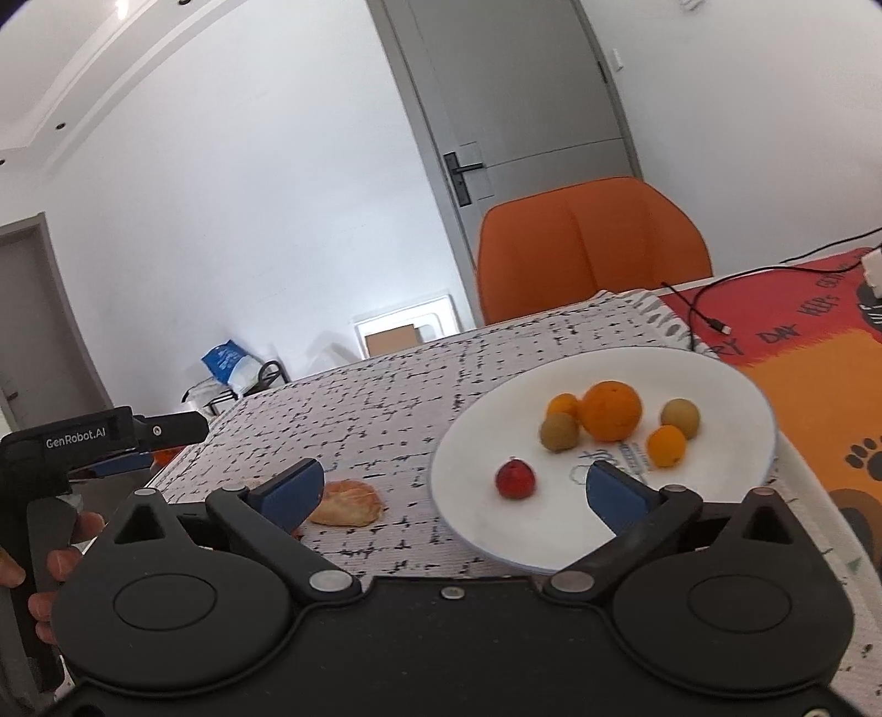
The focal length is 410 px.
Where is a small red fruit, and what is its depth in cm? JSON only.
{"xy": [516, 479], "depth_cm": 23.2}
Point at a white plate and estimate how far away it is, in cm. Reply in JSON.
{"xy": [540, 534], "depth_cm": 20.6}
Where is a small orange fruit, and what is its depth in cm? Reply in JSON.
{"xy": [611, 409], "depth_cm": 24.3}
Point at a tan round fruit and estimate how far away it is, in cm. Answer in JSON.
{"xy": [681, 414], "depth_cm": 22.1}
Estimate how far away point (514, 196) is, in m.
1.589
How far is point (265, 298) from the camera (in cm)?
186.7
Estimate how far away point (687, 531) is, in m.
0.072
